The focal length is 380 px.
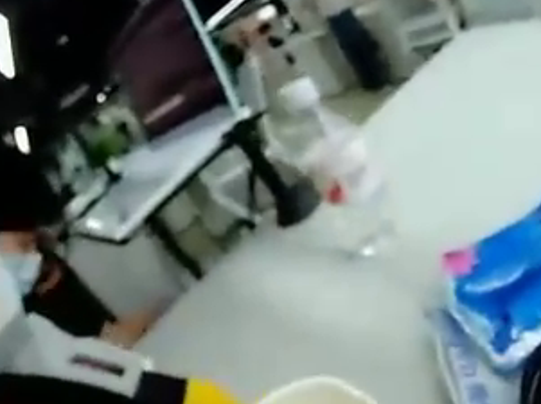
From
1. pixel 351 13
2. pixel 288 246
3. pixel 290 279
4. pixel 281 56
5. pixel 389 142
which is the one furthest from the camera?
pixel 281 56

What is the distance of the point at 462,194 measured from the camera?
1.195ft

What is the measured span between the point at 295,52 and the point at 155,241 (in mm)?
3288

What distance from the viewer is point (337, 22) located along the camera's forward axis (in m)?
3.193

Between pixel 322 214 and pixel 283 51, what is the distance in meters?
4.298

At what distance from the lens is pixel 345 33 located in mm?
3232

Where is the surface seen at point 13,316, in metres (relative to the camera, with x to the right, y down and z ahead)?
(-0.097, 0.041, 0.117)

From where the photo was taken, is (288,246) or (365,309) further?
(288,246)

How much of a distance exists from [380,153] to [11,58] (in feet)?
13.588

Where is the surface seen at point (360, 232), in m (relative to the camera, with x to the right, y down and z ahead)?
(0.085, 0.026, 0.355)

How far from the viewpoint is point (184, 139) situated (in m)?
0.597

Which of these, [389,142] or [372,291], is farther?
[389,142]

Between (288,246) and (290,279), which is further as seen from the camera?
(288,246)

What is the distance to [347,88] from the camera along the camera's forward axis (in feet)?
12.966

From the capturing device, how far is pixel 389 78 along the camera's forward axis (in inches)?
132.34

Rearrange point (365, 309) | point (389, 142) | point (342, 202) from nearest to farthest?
point (365, 309) → point (342, 202) → point (389, 142)

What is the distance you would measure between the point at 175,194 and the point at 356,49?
3.317 metres

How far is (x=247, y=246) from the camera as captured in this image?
0.527 meters

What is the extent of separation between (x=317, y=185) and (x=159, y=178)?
0.764 feet

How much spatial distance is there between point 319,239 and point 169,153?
0.274m

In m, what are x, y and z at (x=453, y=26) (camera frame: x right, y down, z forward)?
(1.405, -1.358, 2.399)

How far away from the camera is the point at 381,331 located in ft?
0.906

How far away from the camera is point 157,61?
601 millimetres
